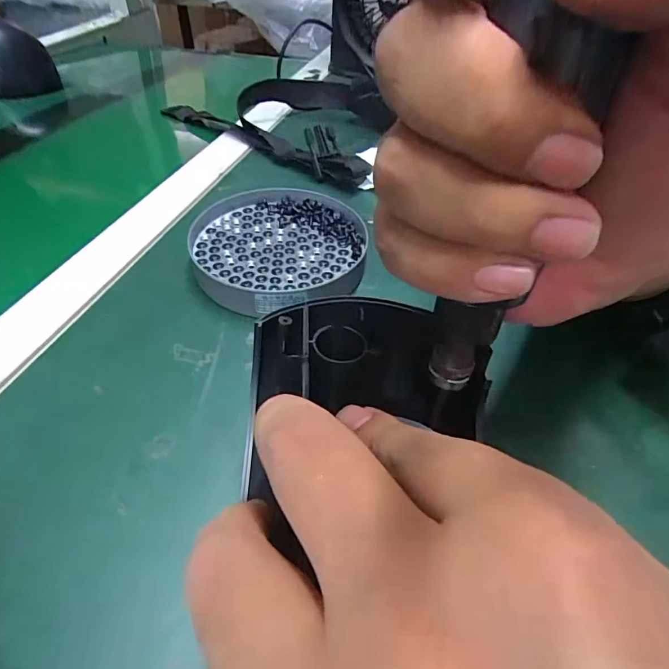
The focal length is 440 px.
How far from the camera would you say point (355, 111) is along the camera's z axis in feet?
1.497

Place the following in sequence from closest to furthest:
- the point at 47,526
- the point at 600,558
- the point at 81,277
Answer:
the point at 600,558 → the point at 47,526 → the point at 81,277

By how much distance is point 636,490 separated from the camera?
198mm

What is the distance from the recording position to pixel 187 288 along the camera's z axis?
0.270m

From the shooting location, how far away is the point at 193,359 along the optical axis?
233 millimetres

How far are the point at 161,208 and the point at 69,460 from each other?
0.732 ft

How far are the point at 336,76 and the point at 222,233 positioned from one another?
39.1 centimetres

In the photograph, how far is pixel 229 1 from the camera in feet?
2.648

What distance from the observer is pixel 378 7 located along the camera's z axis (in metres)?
0.522

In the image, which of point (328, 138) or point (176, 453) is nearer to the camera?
point (176, 453)

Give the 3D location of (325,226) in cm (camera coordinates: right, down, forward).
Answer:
(-0.7, -7.5, 30.5)

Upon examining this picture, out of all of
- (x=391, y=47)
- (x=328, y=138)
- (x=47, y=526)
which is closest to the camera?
(x=391, y=47)

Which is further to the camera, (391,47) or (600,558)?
(391,47)

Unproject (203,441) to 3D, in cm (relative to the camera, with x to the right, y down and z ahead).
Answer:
(-6.2, 5.0, 20.0)

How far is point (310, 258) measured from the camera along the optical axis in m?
0.284

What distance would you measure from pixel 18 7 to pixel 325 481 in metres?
1.151

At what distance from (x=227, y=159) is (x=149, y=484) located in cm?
31.1

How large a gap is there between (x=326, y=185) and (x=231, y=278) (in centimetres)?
14.6

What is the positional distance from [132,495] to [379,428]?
0.117 meters

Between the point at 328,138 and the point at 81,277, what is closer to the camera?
the point at 81,277

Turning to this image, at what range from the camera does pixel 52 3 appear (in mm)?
762

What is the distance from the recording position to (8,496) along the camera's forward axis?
0.176 m

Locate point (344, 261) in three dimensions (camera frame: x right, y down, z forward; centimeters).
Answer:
(0.6, -4.6, 28.2)
